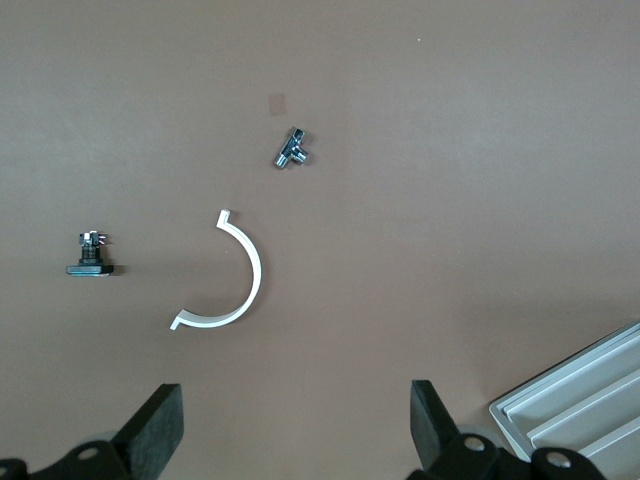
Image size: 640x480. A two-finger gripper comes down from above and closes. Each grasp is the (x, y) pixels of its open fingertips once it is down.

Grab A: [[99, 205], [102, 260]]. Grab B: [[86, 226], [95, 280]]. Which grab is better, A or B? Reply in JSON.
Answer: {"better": "B", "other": "finger_hits_object"}

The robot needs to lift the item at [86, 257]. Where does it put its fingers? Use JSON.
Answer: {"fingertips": [[82, 226], [103, 281]]}

